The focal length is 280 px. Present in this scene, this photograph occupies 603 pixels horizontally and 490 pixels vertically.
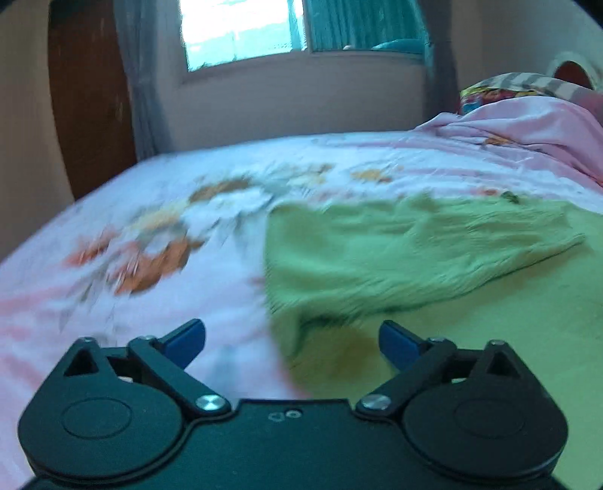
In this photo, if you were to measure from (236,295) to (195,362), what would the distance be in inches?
2.57

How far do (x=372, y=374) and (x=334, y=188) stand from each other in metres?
0.311

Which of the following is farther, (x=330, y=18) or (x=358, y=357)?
(x=330, y=18)

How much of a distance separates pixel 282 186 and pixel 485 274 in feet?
1.065

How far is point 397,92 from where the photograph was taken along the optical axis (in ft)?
4.599

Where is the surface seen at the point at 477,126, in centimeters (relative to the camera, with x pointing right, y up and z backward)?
(55.8, 39.4, -64.9)

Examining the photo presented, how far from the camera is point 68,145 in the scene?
5.064 ft

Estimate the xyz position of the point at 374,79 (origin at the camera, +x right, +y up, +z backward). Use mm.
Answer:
(479, 1048, -1378)

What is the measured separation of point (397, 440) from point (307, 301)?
13.3cm

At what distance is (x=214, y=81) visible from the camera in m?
1.419

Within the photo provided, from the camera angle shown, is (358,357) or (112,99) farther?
(112,99)

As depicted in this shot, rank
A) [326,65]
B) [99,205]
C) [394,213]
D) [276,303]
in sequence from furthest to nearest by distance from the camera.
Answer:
[326,65] → [99,205] → [394,213] → [276,303]

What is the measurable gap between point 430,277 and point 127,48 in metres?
1.968

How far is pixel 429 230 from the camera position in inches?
10.19

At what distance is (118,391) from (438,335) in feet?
0.533

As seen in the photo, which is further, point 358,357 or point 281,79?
point 281,79

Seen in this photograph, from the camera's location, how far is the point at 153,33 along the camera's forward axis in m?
1.197

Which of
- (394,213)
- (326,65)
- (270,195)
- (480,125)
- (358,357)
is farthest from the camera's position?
(326,65)

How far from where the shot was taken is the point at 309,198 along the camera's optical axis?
0.368 m

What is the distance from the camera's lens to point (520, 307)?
5.96 inches

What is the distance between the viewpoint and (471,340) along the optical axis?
0.457 feet

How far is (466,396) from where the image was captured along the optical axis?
5.5 centimetres

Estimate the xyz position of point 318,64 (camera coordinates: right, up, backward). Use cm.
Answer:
(14.5, 111.7, -135.9)
